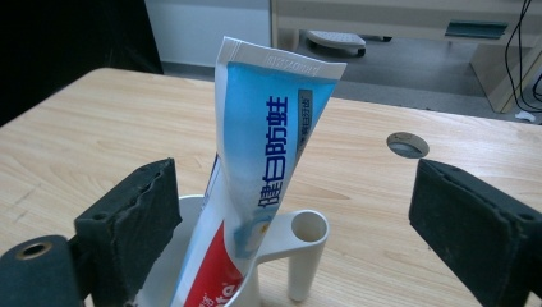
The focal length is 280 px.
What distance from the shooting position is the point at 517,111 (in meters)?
1.369

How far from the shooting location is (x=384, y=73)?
169.9cm

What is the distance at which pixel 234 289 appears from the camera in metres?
0.132

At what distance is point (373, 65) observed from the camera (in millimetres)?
1776

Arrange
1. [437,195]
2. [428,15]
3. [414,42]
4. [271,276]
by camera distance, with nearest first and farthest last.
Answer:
[437,195] → [271,276] → [428,15] → [414,42]

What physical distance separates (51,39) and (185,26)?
620mm

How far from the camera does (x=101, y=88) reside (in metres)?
0.466

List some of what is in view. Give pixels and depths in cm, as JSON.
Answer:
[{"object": "toothpaste tube", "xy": [262, 166], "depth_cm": 10.1}]

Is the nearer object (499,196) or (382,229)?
(499,196)

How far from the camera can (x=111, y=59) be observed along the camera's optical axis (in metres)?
1.385

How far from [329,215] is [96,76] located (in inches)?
18.86

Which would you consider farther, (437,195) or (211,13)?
(211,13)

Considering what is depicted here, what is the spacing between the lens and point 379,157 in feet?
1.080

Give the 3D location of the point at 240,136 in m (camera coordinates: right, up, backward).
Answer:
(-0.010, 0.006, -0.094)

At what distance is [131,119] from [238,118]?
0.363 metres

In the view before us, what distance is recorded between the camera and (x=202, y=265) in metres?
0.129

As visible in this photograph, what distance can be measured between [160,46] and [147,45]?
0.528ft

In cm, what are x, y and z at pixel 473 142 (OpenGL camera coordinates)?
(25.4, 1.3, -34.5)
